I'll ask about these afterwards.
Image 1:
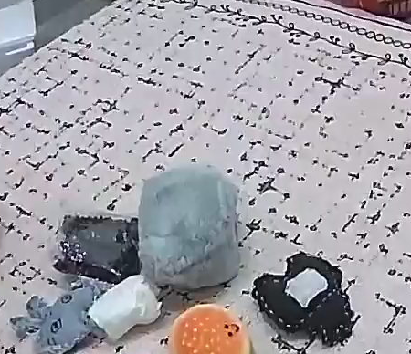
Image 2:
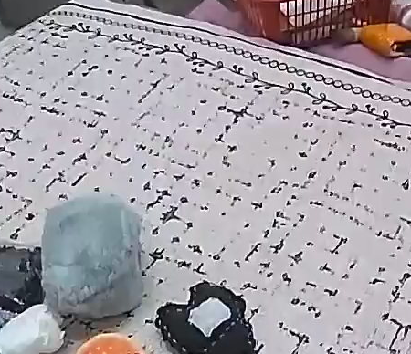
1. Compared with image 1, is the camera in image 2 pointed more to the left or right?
right
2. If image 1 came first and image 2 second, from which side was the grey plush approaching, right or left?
right
